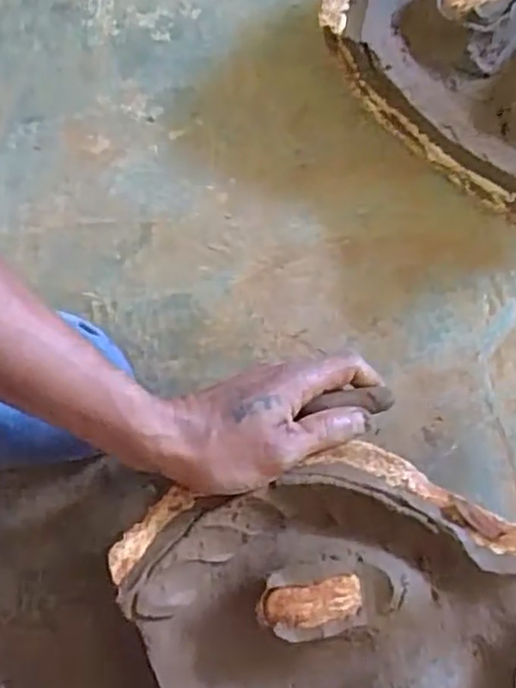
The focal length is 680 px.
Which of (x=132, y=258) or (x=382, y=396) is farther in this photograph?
(x=132, y=258)

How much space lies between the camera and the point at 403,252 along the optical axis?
507 millimetres

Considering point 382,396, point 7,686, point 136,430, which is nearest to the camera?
point 136,430

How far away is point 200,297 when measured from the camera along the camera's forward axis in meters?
0.517

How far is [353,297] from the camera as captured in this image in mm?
501

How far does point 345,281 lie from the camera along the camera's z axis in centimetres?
50.5

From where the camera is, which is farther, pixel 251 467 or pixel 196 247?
pixel 196 247

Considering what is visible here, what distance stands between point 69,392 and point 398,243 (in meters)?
0.266

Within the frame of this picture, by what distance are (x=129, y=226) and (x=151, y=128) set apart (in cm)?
8.4

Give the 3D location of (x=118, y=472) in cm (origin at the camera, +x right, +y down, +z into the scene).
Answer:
(-9.7, 9.1, 49.6)

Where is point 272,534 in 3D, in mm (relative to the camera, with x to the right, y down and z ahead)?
(10, 120, 434)

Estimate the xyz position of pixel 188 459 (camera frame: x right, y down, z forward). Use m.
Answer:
(-0.039, 0.066, 0.396)

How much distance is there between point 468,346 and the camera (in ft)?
1.587

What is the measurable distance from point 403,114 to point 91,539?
1.238 ft

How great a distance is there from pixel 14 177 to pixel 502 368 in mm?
404

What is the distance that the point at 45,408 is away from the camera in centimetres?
38.4

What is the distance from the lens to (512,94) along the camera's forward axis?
18.48 inches

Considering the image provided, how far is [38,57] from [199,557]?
0.424 meters

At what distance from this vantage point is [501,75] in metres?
0.479

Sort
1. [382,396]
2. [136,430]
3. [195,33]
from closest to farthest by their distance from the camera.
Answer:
1. [136,430]
2. [382,396]
3. [195,33]

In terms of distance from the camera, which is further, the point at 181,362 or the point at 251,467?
the point at 181,362

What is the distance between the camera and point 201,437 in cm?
39.8

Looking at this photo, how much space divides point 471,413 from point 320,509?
130mm
